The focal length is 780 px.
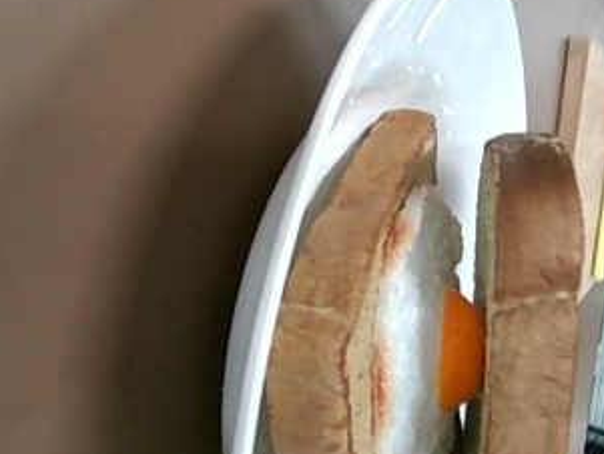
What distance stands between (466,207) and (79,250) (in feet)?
0.53

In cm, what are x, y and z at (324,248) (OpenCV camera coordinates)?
(0.5, 0.5, 17.4)

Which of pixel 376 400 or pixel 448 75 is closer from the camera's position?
pixel 376 400

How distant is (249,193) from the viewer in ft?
0.65

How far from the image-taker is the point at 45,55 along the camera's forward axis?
130 mm

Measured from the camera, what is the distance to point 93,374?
0.499 feet

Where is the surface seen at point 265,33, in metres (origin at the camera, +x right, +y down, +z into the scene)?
(-0.009, -0.048, 0.195)

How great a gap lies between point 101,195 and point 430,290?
0.09 m

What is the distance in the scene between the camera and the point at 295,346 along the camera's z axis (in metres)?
0.15

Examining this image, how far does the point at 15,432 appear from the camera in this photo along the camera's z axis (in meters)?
0.14

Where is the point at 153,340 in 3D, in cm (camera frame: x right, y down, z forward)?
(-3.2, 2.5, 16.9)

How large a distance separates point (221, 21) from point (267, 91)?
2.8 cm

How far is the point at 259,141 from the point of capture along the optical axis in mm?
200

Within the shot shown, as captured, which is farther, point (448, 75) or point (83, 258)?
point (448, 75)

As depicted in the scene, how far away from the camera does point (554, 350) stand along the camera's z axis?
0.18m

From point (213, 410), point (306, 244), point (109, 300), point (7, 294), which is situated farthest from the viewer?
point (213, 410)

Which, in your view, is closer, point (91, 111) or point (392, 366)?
point (91, 111)

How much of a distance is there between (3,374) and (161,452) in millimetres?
58

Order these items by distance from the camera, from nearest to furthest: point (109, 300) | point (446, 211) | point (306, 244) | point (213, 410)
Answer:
point (109, 300) < point (306, 244) < point (213, 410) < point (446, 211)

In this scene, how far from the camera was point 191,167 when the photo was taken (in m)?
0.17

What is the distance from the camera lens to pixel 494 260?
0.18 metres

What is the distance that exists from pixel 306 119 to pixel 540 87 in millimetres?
360

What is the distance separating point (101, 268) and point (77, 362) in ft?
0.06
